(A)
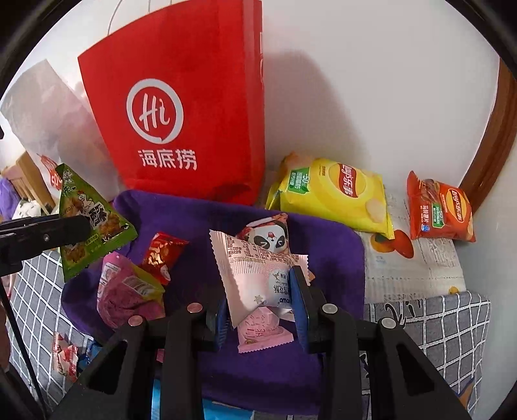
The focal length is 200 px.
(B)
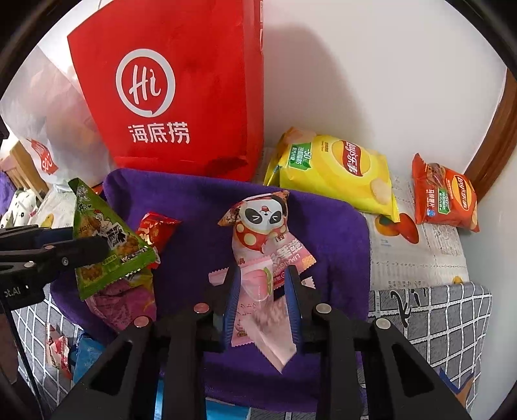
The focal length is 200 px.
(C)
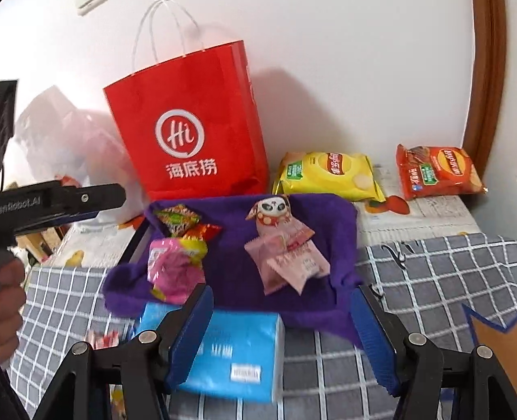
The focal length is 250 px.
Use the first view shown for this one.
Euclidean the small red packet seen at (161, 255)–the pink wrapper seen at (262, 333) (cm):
13.8
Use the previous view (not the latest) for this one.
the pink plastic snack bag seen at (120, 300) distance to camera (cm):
12.5
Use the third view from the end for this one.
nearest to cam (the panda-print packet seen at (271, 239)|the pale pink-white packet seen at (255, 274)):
pale pink-white packet
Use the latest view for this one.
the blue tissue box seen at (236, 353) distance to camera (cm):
19.4
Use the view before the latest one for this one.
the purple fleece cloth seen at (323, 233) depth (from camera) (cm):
20.4
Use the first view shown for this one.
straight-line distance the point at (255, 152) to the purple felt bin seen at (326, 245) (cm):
13.8
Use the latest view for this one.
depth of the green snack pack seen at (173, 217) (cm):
36.4
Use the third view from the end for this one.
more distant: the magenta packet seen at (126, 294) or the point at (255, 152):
point at (255, 152)
